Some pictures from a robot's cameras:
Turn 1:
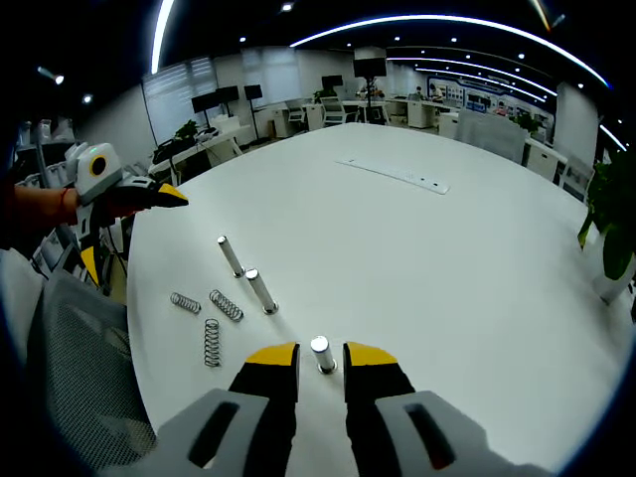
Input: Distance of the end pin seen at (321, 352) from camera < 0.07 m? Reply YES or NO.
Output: NO.
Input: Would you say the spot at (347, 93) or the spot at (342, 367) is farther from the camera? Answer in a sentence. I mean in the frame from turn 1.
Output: It would be the spot at (347, 93).
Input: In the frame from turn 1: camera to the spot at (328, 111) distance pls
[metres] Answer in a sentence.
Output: The spot at (328, 111) sits about 3.17 m away.
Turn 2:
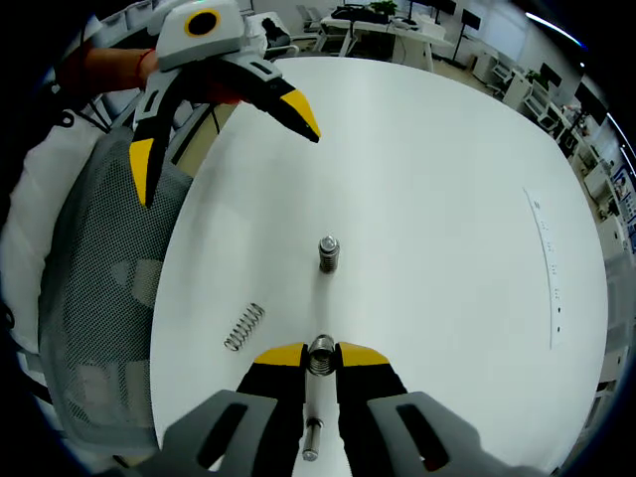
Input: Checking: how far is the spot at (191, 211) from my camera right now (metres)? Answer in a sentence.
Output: The spot at (191, 211) sits about 0.24 m away.
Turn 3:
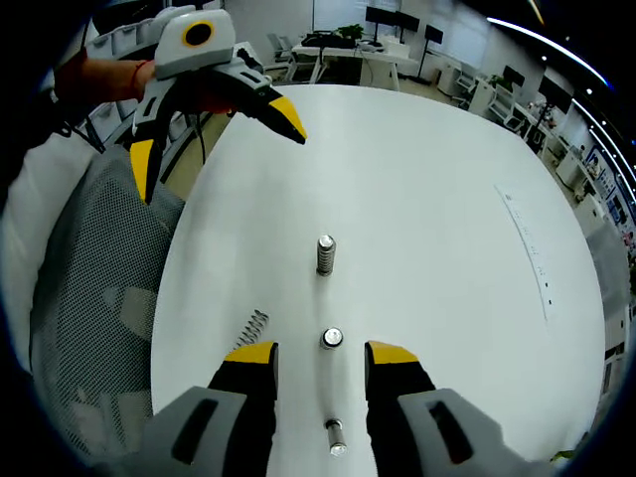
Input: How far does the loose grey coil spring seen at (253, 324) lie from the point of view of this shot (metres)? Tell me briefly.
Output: About 0.18 m.
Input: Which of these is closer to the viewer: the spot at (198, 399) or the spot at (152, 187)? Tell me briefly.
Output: Looks like the spot at (198, 399).
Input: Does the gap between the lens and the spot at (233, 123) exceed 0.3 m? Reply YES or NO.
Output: YES.
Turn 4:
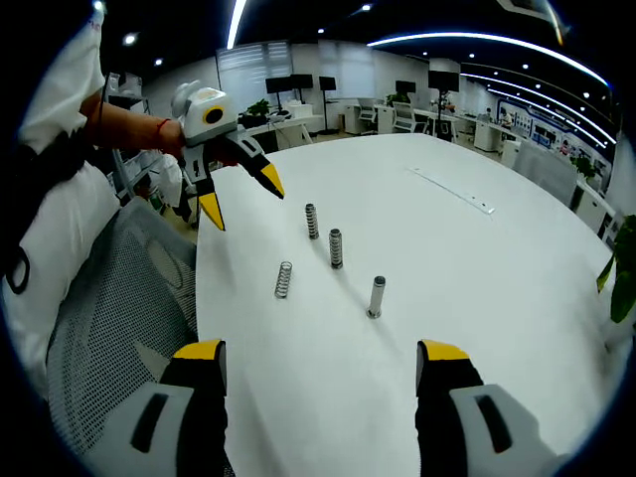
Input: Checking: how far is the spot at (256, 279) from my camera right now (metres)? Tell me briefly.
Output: Depth: 0.28 m.
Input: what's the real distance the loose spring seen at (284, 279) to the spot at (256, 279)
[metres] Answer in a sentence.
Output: They're about 0.05 m apart.
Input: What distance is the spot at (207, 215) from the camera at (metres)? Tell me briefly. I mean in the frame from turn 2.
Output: 0.23 m, roughly.
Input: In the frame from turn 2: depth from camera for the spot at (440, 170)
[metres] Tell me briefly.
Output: Around 0.25 m.
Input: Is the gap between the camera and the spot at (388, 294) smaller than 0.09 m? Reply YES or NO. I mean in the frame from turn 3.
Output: NO.
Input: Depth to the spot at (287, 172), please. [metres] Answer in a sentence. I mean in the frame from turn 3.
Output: That's 0.30 m.
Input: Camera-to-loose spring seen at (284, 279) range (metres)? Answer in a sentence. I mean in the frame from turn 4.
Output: It's 0.26 m away.
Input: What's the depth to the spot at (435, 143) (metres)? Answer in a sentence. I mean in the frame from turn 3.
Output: It's about 0.37 m away.
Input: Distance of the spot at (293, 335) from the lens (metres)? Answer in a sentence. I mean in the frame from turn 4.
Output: The depth is 0.21 m.
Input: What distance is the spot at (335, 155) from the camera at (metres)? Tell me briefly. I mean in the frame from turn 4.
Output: Looks like 0.69 m.
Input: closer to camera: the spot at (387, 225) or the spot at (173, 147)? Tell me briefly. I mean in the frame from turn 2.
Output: Should be the spot at (387, 225).
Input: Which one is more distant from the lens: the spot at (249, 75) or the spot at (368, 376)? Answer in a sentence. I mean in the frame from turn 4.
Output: It's the spot at (249, 75).
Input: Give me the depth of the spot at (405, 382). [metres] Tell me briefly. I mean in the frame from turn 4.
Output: Maybe 0.16 m.
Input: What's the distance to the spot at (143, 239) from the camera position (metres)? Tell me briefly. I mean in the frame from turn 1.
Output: Estimated at 0.37 m.
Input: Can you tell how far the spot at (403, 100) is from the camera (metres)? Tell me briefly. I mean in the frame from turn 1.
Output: Close to 3.94 m.
